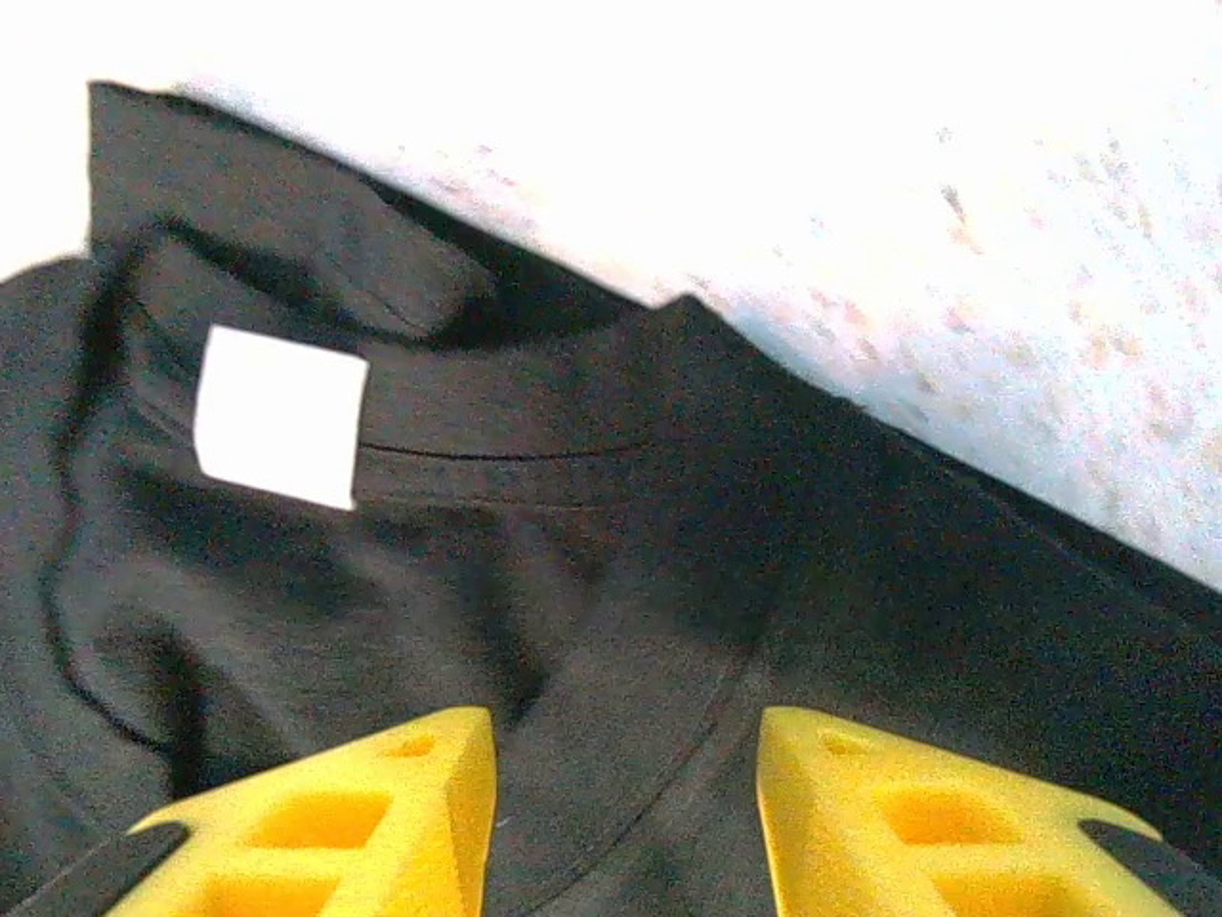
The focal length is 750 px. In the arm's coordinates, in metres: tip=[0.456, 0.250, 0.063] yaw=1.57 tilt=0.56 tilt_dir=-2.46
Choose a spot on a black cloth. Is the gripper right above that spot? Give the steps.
Black cloth: pixel (625, 539)
Going straight down, the gripper lands at: (706, 660)
Error right in the image ~ -0.015 m
Error up in the image ~ 0.020 m
Image right, in the arm's axes = (cos(yaw), sin(yaw)) = (cos(1.57), sin(1.57)) = (0.001, 1.000)
Image up, in the arm's axes = (-sin(yaw), cos(yaw)) = (-1.000, 0.001)
Move = error right * image right + error up * image up = -0.015 * (0.001, 1.000) + 0.020 * (-1.000, 0.001) = (-0.020, -0.015) m
New position = tip + move = (0.456, 0.250) + (-0.020, -0.015) = (0.436, 0.235) m
Distance to move = sqrt((-0.020)**2 + (-0.015)**2) = 0.025 m
Lined up (within 0.02 m)? 0.025 >= 0.02, so no
